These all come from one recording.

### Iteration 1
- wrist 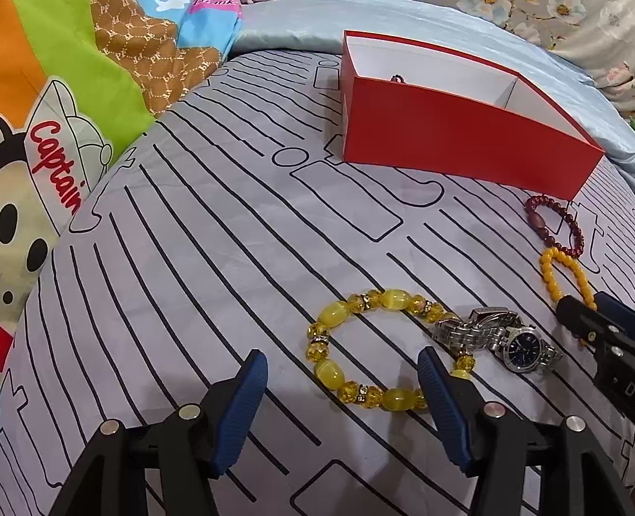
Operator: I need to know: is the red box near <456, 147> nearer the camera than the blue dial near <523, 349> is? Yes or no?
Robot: no
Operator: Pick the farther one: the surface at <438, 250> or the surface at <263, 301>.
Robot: surface at <438, 250>

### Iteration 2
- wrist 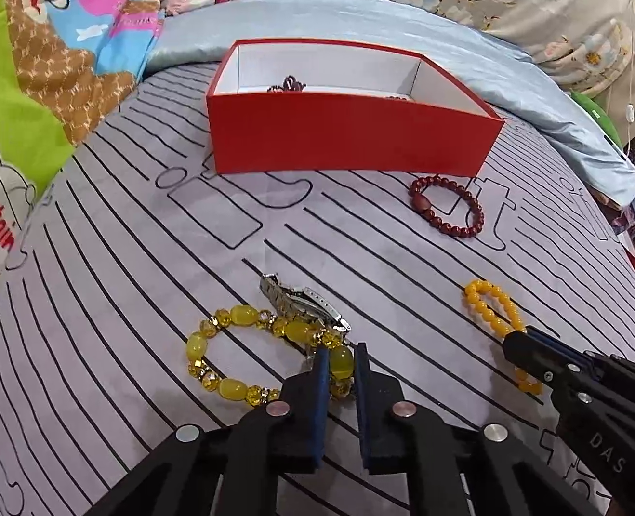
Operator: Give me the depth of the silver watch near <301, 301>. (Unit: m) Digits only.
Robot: 0.147
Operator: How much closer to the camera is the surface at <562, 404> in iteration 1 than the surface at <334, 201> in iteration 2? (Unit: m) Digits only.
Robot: 0.096
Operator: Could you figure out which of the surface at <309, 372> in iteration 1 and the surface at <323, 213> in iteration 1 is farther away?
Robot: surface at <323, 213> in iteration 1
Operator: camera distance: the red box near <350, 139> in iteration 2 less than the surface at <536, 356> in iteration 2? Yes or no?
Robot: no
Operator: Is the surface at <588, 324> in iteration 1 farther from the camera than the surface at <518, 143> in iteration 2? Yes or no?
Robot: no
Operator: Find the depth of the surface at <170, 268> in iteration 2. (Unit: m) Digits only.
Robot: 0.160
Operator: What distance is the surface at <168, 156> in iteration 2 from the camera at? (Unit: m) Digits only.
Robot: 0.219
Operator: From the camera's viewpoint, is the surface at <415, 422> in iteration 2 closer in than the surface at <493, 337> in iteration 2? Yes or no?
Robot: yes
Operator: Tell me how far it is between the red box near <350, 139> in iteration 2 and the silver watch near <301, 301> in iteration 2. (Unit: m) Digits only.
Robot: 0.122
